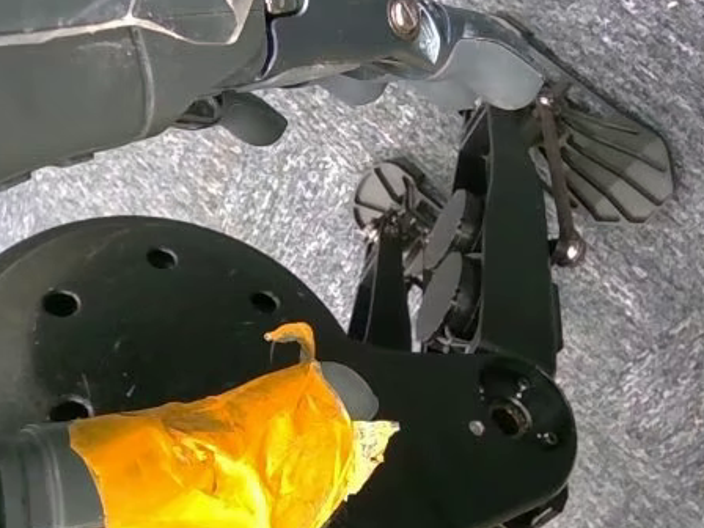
Which is nearest the camera out of point (307,135) and point (88,340)?

point (88,340)

Tell me how far into the scene point (692,385) sits, measured from the camera.

27.1 inches

What distance separates point (307,135) from point (247,352)?

25.5 inches

For this image, determine the depth of point (308,159).

33.1 inches

